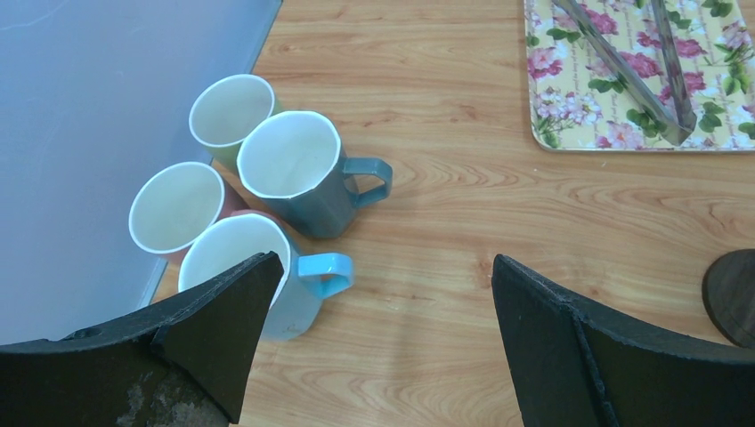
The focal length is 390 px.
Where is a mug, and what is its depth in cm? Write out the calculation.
Position in the image: (297, 171)
Edge pixels: (254, 130), (358, 209)
Size in the image = √((358 - 254)² + (209 - 130)²) = 131 px
Actual size ≈ 11.0 cm
Distance from the camera = focal length × actual size / size in the image = 390 × 11.0 / 131 = 32.7 cm
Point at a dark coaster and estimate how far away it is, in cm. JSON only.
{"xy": [730, 275], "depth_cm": 30.7}
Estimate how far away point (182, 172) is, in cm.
32.3
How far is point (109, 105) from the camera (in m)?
0.377
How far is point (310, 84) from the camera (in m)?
0.478
